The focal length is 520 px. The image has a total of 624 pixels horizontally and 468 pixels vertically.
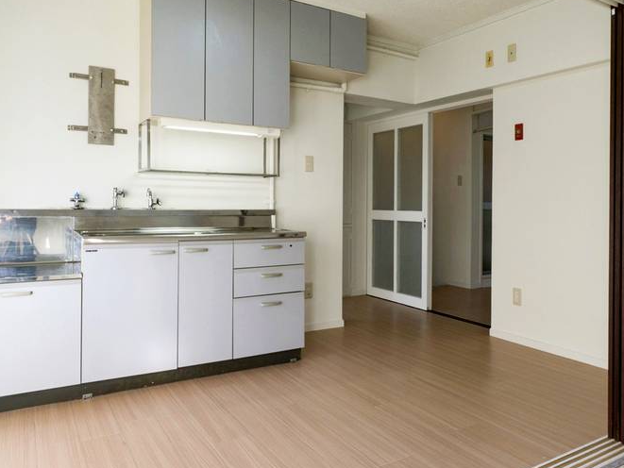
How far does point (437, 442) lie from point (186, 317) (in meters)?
1.68

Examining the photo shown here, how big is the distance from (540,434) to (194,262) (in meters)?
2.18

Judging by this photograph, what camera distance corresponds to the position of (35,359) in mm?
2966

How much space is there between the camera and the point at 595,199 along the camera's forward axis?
11.2 feet

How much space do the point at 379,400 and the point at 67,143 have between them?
100 inches

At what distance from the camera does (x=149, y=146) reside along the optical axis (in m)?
3.73

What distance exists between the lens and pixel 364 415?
2.80 meters

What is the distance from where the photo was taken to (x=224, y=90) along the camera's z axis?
11.6ft

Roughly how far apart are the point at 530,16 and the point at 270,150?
2.27 meters

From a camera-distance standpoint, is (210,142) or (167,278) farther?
(210,142)

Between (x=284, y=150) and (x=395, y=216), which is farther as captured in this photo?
(x=395, y=216)

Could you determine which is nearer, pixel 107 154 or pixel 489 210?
pixel 107 154

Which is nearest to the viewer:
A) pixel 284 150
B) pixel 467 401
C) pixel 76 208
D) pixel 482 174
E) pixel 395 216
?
pixel 467 401

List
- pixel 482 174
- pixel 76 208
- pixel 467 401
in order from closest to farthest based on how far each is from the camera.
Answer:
pixel 467 401 < pixel 76 208 < pixel 482 174

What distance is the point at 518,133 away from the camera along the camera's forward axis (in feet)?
13.2

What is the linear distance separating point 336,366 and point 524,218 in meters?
1.88

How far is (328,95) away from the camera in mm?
4473

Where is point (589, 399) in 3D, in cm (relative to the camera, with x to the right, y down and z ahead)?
(161, 95, 292)

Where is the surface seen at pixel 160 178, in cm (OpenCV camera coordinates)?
(-106, -40, 382)

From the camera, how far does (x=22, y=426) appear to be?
9.13 ft

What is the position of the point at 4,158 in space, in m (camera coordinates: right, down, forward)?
(-1.86, -0.48, 3.39)

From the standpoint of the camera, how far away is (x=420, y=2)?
12.2ft

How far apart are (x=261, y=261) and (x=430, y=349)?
1493 millimetres
